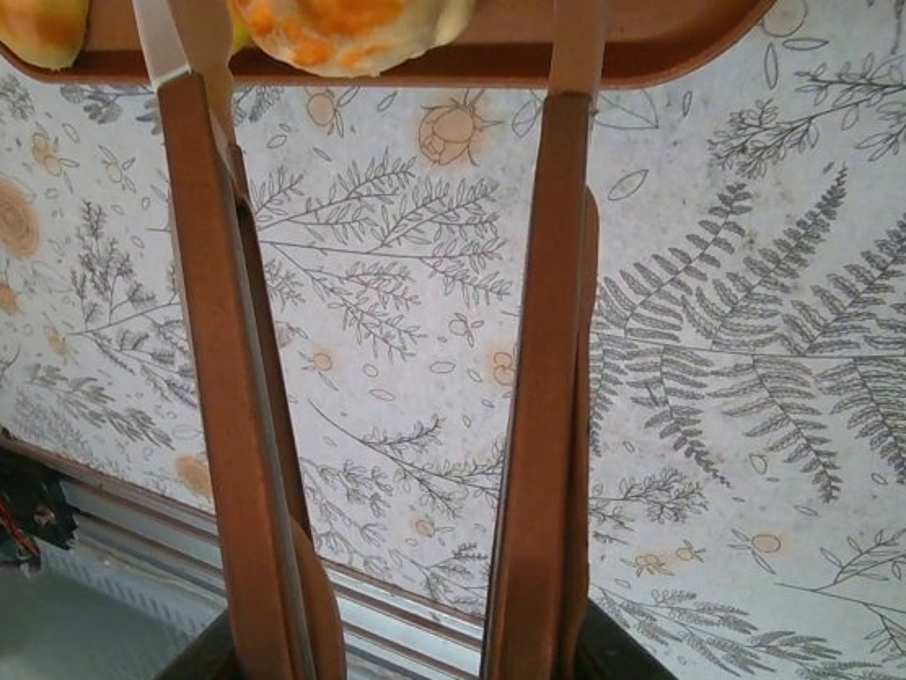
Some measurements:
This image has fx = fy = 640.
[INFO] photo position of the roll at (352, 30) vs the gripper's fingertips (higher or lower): higher
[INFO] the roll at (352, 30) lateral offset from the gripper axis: 0.012 m to the left
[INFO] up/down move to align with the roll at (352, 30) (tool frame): 0.082 m up
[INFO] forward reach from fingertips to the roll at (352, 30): 0.094 m
